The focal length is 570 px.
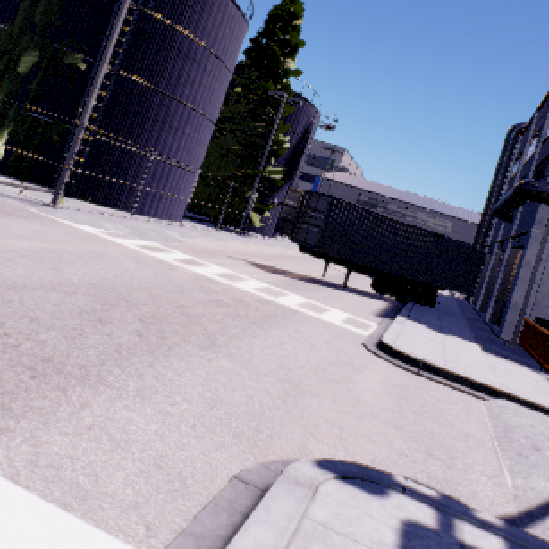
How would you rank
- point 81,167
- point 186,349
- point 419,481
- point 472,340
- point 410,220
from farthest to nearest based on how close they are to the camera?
point 410,220 → point 81,167 → point 472,340 → point 186,349 → point 419,481

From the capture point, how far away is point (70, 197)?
25648 millimetres

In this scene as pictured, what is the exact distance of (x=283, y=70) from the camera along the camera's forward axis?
133 feet

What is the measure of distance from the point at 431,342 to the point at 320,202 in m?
9.56

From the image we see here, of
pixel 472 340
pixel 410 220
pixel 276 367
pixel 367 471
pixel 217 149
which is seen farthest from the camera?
pixel 410 220

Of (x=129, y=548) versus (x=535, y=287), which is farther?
(x=535, y=287)

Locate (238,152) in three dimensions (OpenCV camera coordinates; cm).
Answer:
(-245, -858, 3908)

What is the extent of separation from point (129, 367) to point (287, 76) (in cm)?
3704

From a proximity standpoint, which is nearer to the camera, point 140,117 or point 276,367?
point 276,367

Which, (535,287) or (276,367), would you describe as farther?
(535,287)

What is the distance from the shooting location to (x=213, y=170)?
39.4 meters

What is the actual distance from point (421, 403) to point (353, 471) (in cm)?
505

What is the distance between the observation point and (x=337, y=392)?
9.41 metres

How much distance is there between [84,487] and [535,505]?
529 centimetres

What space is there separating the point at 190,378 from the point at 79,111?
20.1 m

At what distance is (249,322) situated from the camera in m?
12.5

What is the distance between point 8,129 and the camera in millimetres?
23101

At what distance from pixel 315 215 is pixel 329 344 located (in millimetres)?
12122

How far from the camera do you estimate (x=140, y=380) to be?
7186 millimetres

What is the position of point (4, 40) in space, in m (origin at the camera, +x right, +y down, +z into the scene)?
(-11.26, -9.82, 23.10)

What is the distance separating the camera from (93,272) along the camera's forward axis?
12.3 m

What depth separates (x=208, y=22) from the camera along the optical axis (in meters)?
27.5

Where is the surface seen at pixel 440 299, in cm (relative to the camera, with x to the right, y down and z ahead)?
(1116, 147, 3851)
